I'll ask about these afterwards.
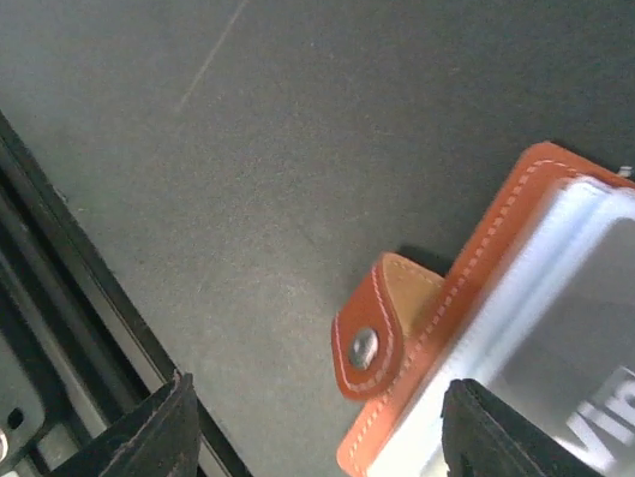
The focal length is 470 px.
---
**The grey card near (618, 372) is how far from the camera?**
The grey card near (618, 372) sits about 10.4 centimeters away.

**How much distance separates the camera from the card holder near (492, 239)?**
11.7 centimeters, roughly.

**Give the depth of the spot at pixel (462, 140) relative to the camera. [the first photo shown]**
12.3 centimeters, roughly.

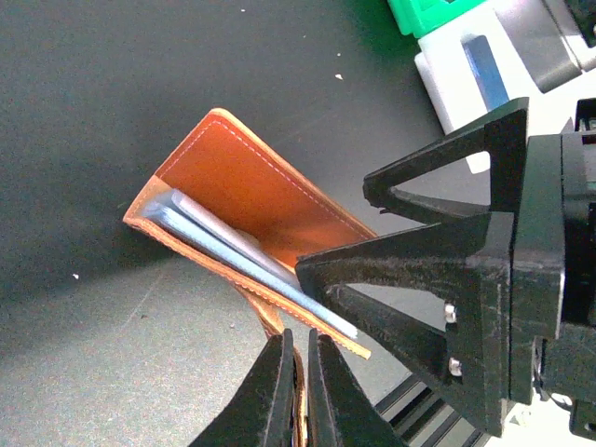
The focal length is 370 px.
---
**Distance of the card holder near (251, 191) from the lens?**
Approximately 14.6 centimeters.

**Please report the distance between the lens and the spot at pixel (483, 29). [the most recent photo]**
It's roughly 39.1 centimeters from the lens.

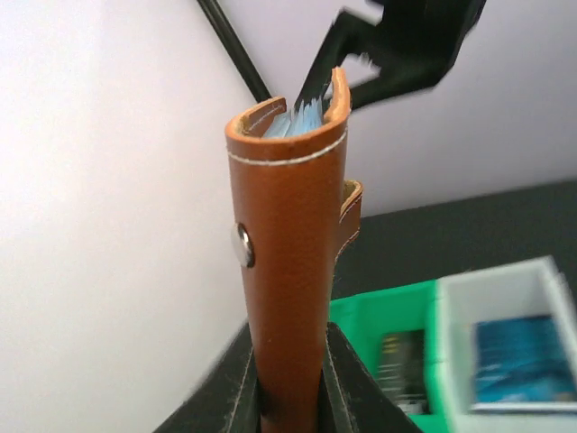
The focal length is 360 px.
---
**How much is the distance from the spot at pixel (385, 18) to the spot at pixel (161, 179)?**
I get 58.0 centimeters.

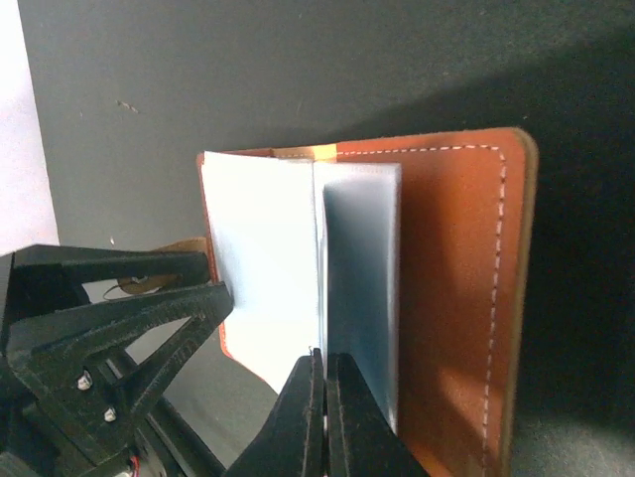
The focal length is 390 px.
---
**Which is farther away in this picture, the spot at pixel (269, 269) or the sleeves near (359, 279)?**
It would be the spot at pixel (269, 269).

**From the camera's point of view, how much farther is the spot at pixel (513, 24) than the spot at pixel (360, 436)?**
2.2 centimeters behind.

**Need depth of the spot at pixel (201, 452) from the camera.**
27.7 centimeters.

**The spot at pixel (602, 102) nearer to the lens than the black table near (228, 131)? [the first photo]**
Yep.

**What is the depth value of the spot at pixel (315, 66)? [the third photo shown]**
18.4 centimeters from the camera.

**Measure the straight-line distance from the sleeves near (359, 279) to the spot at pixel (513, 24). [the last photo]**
Looks like 6.5 centimeters.

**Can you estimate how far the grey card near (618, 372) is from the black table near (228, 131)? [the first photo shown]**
Around 12.2 centimeters.

